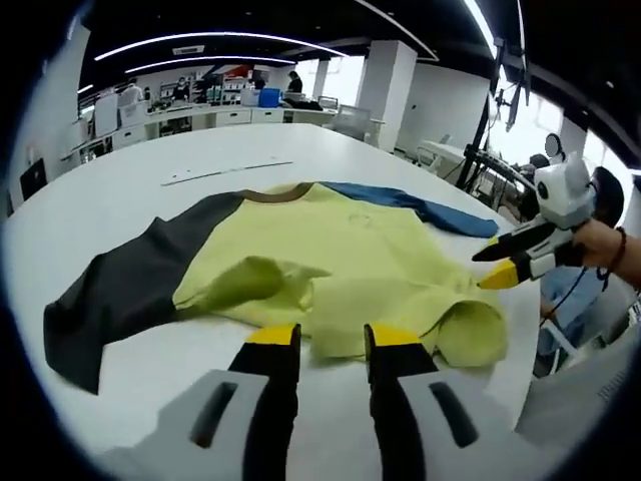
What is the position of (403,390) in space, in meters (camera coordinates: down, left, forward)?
(0.052, -0.025, 0.054)

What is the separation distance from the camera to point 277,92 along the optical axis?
81.88 inches

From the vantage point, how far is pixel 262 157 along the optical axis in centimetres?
45.9

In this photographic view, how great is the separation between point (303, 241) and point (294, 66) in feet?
25.483

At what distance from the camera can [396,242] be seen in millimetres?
262

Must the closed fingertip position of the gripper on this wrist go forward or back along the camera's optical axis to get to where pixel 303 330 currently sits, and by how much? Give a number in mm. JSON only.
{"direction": "forward", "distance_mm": 22}

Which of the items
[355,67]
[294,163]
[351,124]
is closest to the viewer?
[294,163]

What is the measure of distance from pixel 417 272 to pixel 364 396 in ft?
0.480

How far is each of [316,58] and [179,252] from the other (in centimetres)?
724.5

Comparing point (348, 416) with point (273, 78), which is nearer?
point (348, 416)

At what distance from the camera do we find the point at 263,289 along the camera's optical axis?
0.155m

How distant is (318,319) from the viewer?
0.445ft

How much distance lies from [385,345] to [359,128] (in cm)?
297.0

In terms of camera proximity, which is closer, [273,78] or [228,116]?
[228,116]

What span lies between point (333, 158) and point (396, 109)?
4397mm

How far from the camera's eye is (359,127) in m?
2.618

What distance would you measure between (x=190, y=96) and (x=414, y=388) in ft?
20.751

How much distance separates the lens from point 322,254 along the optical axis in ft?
0.725

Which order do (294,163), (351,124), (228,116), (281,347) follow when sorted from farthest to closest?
(351,124) → (228,116) → (294,163) → (281,347)

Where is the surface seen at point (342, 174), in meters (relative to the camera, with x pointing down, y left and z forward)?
(-0.130, -0.026, 0.443)

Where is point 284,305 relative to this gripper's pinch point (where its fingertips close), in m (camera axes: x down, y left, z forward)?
(0.005, 0.033, 0.035)

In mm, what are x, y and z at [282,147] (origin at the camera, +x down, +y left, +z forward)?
(-250, 134, 558)

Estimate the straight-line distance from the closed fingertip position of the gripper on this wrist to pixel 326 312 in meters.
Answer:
0.017

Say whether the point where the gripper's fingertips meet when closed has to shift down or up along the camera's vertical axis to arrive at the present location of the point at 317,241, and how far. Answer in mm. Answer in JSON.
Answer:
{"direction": "up", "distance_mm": 44}

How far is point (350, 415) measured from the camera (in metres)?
0.101

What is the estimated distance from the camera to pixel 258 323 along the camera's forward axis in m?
0.144

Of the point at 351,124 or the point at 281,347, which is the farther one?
the point at 351,124
